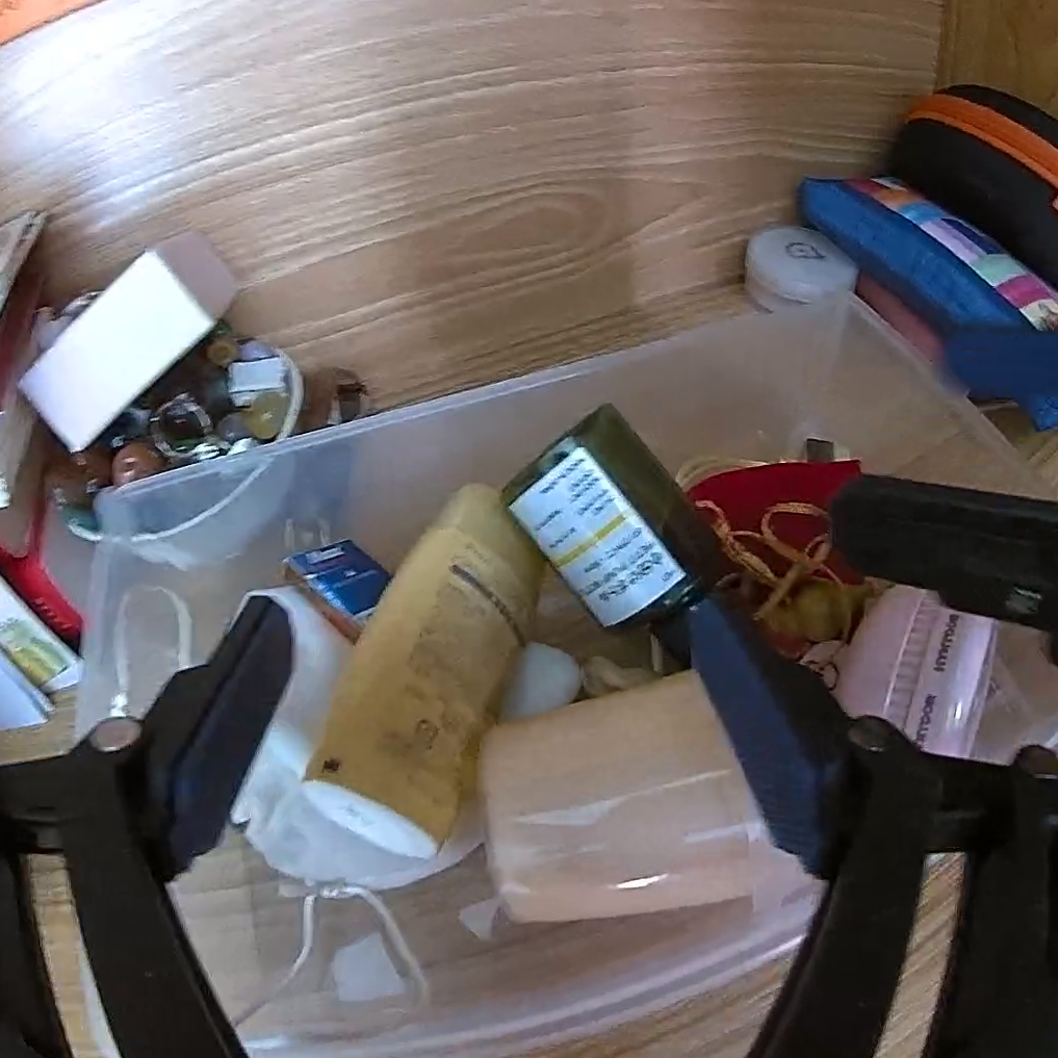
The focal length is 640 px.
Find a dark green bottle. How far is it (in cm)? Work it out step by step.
Position in the image: (597, 499)
Edge pixels: (560, 573), (675, 481)
Span in the image = √((675 - 560)² + (573 - 481)²) = 147 px
Real span ≈ 3.8 cm
Distance = focal length × real span / span in the image = 640 × 3.8 / 147 = 16.5 cm
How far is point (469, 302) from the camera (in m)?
0.300
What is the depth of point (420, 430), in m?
0.182
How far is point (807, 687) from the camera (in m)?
0.078
